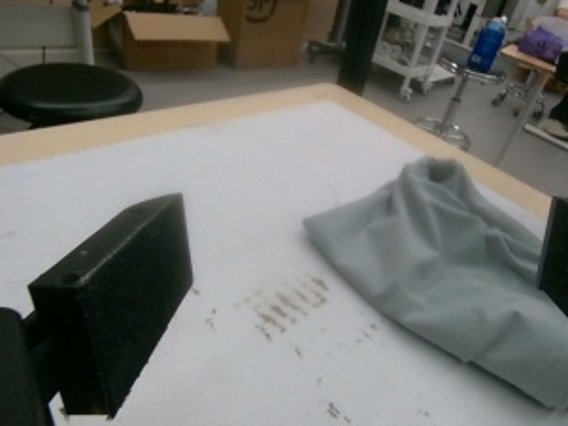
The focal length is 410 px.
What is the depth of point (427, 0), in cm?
263.3
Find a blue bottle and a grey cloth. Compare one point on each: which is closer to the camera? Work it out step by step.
Blue bottle: at (493, 34), depth ~ 167.6 cm
Grey cloth: at (434, 255), depth ~ 34.5 cm
Compare the depths: 34.5 < 167.6
Answer: grey cloth
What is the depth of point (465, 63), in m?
1.830
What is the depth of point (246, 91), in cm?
227.9
